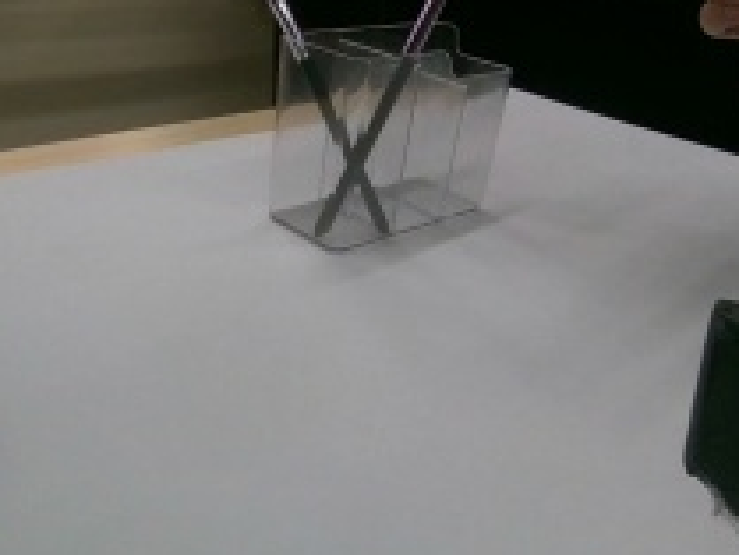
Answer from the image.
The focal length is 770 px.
- Need to know the nearer one: the organizer at (450,129) or the surface at (5,503).
= surface at (5,503)
- which one closer to camera, the crossed brushes at (358,146) or the surface at (189,394)?
= surface at (189,394)
- Need the closer of the surface at (114,189) and the surface at (143,40) to the camera.
= surface at (114,189)
